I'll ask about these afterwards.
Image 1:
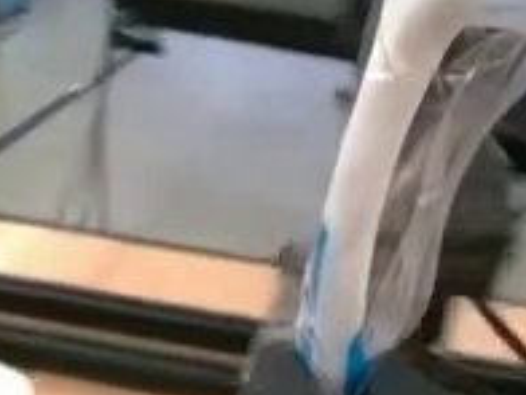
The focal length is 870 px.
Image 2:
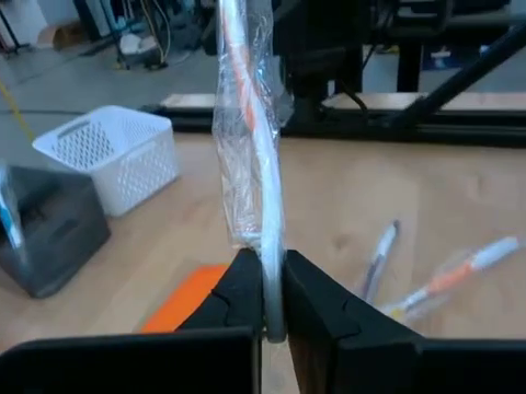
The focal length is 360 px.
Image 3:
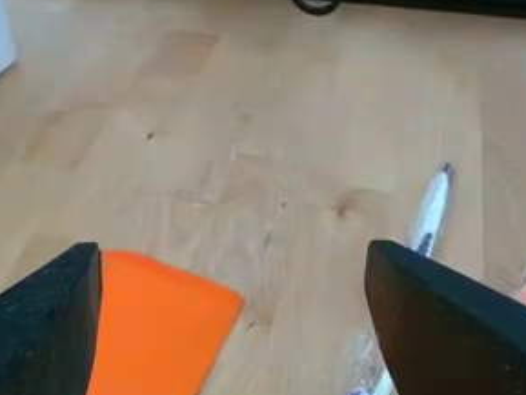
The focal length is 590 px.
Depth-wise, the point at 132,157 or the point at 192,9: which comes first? the point at 132,157
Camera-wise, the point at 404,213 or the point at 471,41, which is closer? the point at 404,213
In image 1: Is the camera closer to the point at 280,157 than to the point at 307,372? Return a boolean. false
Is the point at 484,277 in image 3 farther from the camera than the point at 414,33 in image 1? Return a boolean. true
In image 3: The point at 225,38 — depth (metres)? approximately 0.45 m
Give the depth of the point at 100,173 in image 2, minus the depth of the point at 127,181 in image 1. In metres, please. -2.41 m
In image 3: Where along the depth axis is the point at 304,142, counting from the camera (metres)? approximately 0.37 m
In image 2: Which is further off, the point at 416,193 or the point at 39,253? the point at 416,193
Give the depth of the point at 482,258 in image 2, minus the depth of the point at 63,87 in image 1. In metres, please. -3.34 m
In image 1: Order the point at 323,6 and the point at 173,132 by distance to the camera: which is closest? the point at 323,6
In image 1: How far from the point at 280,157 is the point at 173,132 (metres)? approximately 0.44 m
